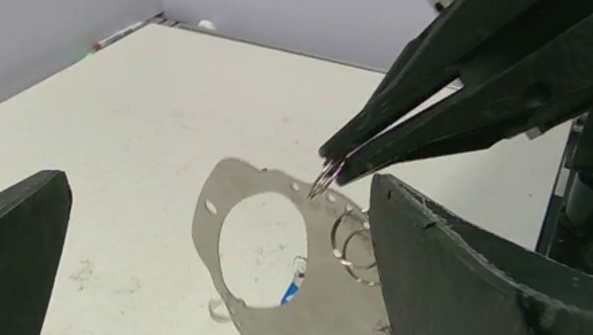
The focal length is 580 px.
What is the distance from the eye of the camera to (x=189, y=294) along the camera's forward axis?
0.522 metres

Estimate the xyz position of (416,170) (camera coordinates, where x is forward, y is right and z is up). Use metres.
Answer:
(0.672, 0.133, -0.002)

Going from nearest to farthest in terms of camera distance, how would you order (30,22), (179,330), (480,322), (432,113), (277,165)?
(480,322), (432,113), (179,330), (277,165), (30,22)

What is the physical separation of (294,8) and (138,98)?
322mm

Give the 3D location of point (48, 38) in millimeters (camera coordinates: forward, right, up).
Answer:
(886, -399, 207)

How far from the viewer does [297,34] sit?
0.991m

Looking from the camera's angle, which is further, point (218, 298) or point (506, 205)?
point (506, 205)

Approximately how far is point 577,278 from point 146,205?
0.567 meters

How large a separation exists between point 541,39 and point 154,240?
44.5 centimetres

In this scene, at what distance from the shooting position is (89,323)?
1.610ft

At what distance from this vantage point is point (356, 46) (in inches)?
37.38

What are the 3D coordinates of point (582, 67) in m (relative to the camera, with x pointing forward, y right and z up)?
(0.190, 0.090, 0.032)

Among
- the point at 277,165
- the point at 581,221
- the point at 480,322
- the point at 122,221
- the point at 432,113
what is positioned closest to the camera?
the point at 480,322

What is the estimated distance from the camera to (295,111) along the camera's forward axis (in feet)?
2.559

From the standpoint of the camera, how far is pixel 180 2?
3.558 feet

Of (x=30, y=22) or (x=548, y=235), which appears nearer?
(x=548, y=235)

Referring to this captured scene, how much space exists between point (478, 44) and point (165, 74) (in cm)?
72.0

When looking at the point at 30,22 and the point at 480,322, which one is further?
the point at 30,22

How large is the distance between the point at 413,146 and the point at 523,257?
0.127 m

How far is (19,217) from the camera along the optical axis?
112 millimetres

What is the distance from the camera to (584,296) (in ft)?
0.257

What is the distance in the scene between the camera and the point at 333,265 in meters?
0.250

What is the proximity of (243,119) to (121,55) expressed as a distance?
29.5cm
